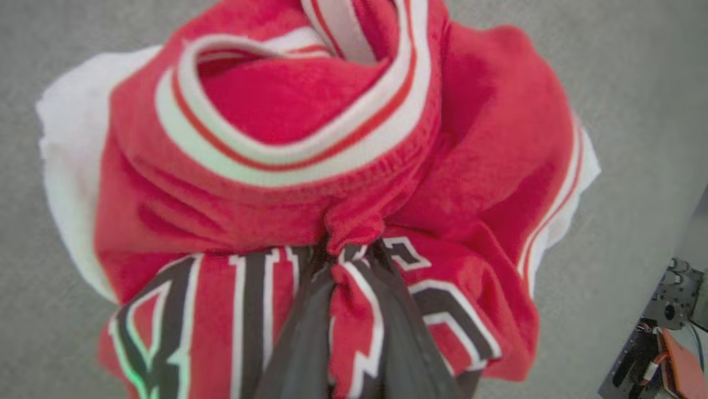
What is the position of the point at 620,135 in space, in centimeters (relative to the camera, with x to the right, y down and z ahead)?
(17.2, -3.5, 16.6)

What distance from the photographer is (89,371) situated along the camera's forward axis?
0.383 ft

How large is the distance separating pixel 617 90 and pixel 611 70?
0.54 inches

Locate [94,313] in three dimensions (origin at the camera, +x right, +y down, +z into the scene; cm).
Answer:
(-11.7, 5.7, 12.0)

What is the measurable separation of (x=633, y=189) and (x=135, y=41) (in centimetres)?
31.5

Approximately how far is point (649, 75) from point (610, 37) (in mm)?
39

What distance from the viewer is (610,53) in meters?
0.17

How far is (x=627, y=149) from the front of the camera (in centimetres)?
16.8

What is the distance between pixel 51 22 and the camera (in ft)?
0.47

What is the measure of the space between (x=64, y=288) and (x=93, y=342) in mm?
28

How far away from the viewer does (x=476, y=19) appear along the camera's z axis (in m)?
0.16

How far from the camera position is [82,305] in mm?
120

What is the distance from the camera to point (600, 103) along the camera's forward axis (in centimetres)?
16.3

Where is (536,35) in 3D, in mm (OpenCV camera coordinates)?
(112, -93, 160)

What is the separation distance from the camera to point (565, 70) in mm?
159

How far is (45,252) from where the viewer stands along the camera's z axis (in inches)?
4.81
